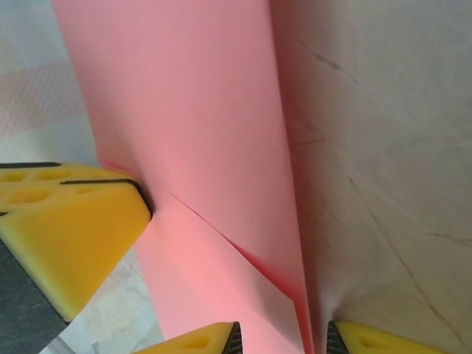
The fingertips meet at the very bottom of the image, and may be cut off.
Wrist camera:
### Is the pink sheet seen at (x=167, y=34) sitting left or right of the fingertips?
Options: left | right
left

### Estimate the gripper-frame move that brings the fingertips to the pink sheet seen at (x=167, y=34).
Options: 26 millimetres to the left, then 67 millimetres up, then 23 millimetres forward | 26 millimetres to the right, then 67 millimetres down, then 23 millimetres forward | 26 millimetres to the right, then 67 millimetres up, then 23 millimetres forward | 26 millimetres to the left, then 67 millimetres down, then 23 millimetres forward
26 millimetres to the left, then 67 millimetres up, then 23 millimetres forward

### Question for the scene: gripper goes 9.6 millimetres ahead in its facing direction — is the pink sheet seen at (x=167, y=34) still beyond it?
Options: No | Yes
Yes

